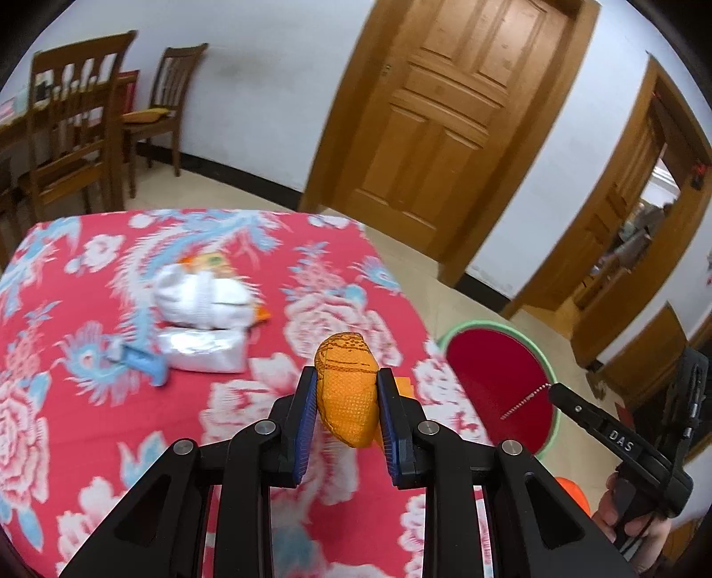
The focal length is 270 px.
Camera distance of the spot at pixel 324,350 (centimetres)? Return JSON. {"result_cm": 12.6}
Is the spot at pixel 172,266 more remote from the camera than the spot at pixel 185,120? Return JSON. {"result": false}
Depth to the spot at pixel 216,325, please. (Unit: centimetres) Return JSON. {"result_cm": 19.5}
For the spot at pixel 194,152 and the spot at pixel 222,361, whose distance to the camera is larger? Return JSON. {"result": "spot at pixel 194,152"}
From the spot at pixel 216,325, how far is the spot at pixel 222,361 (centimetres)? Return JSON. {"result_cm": 2.9}
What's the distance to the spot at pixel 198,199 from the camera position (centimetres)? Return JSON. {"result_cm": 130.9}
